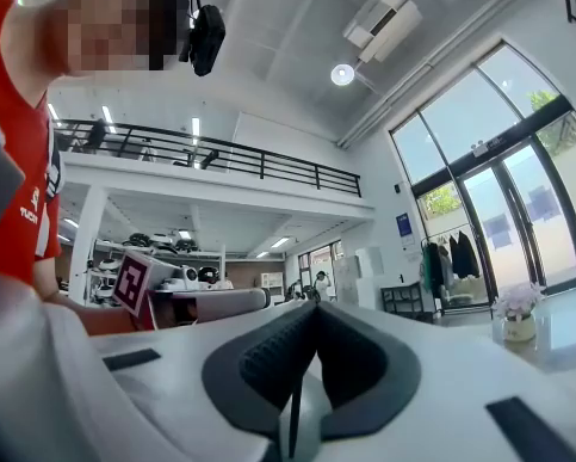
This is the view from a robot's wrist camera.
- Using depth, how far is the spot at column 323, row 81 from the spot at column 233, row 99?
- about 241 cm
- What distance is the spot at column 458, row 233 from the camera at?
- about 228 cm
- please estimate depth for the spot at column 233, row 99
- about 401 cm
